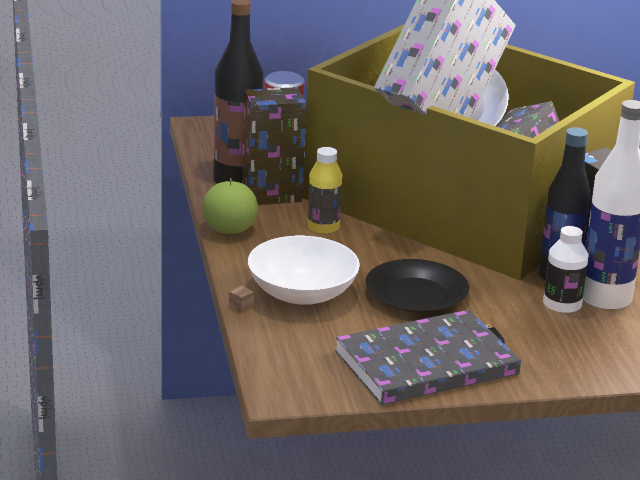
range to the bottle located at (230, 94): 8.6 ft
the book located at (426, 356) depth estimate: 7.3 ft
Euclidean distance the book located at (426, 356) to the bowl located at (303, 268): 1.0 ft
